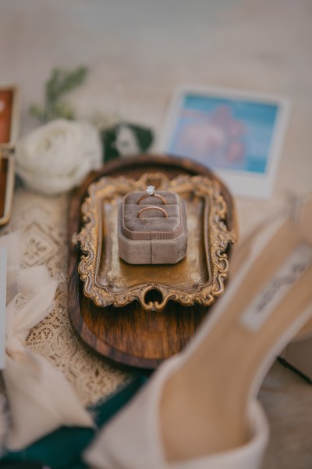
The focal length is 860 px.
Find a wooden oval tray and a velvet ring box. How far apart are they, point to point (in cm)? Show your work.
Wooden oval tray: at (140, 315), depth ≈ 54.3 cm
Velvet ring box: at (152, 229), depth ≈ 54.4 cm
Gap in the image plane ≈ 5.5 cm
Depth gap = 54.4 − 54.3 = 0.1 cm
Total distance = √(gap in the image plane² + depth gap²) = √(5.5² + 0.1²) = 5.5 cm
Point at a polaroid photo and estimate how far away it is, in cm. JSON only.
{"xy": [228, 135], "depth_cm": 72.4}
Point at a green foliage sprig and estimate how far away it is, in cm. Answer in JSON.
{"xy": [58, 93], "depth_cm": 73.1}
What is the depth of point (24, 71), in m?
0.78
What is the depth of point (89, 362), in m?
0.54
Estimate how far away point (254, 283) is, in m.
0.51
